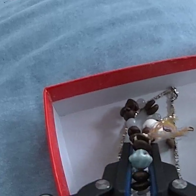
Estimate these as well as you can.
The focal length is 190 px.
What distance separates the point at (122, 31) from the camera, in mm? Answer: around 192 millimetres
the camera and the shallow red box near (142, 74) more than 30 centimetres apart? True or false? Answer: false
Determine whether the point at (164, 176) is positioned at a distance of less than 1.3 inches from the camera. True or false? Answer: false
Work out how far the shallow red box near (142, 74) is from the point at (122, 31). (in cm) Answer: around 8.5 centimetres
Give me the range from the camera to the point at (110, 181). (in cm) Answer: around 8.3 centimetres
